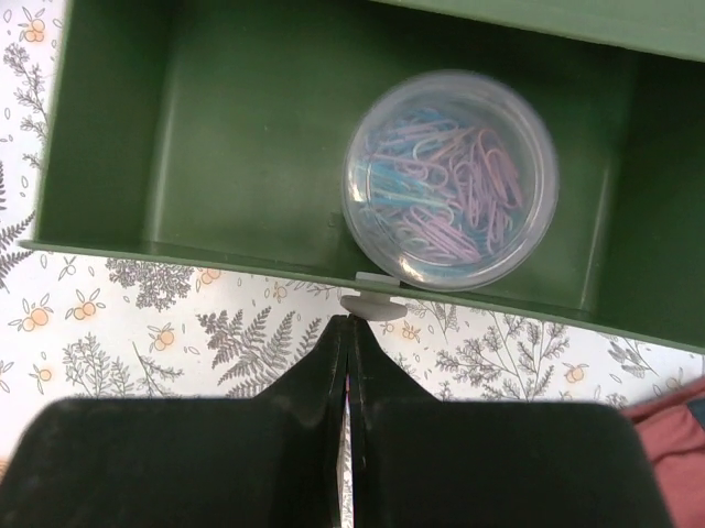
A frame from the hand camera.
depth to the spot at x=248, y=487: 0.03 meters
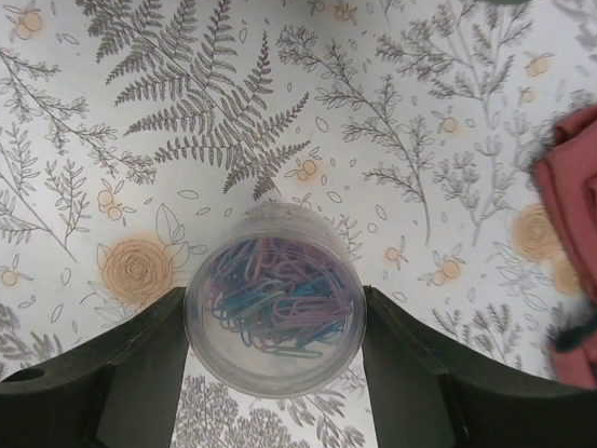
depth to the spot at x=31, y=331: 0.25 meters
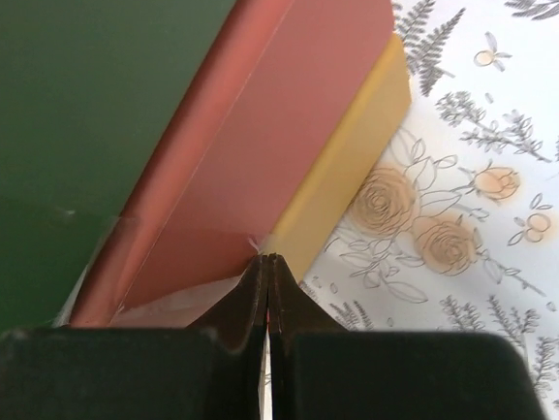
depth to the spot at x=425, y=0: 0.21 meters
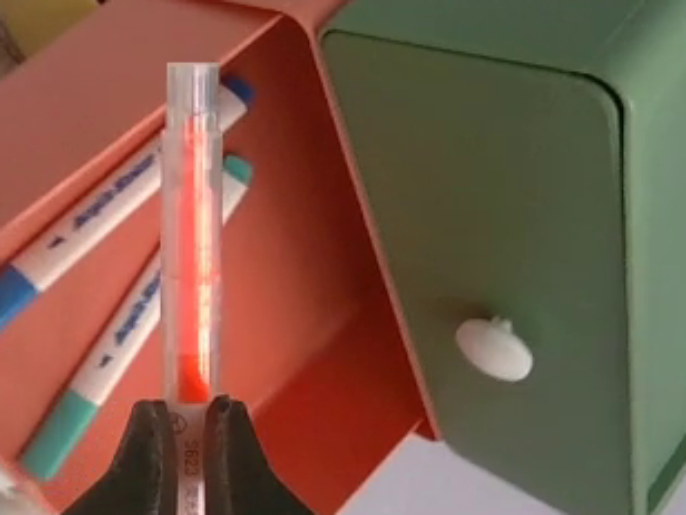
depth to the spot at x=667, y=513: 0.50 meters
